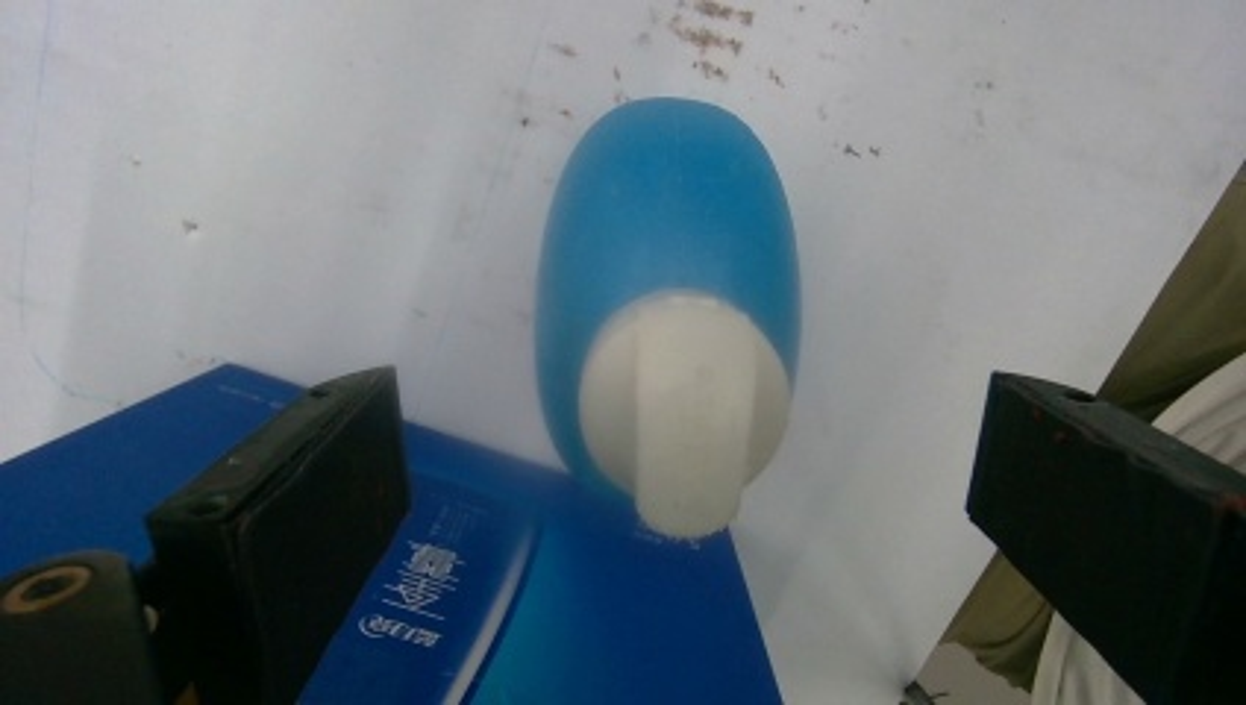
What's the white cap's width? 1.2 inches
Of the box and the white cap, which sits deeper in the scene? The box
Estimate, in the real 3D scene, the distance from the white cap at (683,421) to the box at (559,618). 5.8 inches
